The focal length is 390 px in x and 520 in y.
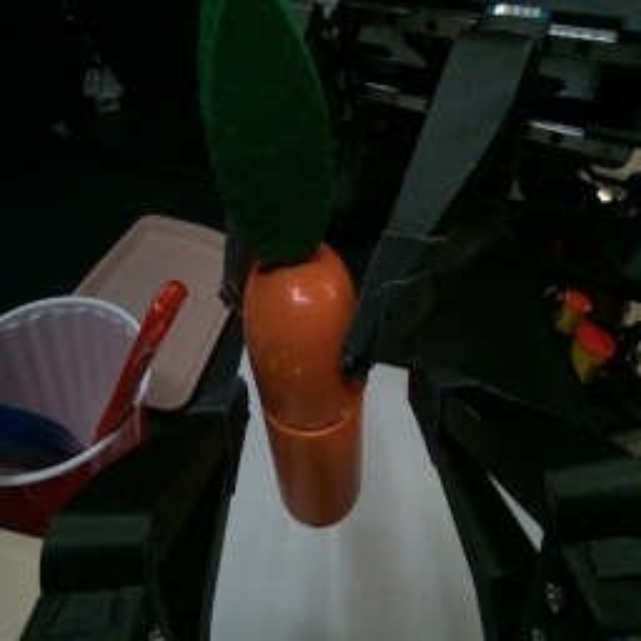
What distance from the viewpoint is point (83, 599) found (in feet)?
0.225

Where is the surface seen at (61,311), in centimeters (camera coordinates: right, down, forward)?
(-15.4, -0.5, 23.0)

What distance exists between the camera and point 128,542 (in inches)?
2.73

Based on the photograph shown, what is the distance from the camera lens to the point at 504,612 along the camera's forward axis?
99 millimetres

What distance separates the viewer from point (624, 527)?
2.85 inches

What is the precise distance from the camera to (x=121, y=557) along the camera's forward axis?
2.71 inches

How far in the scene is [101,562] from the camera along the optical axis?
0.225 feet

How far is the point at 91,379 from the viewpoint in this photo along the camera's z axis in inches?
9.60

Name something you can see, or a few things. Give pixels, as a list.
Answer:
- carrot (306,351)

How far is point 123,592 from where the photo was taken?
0.069 m
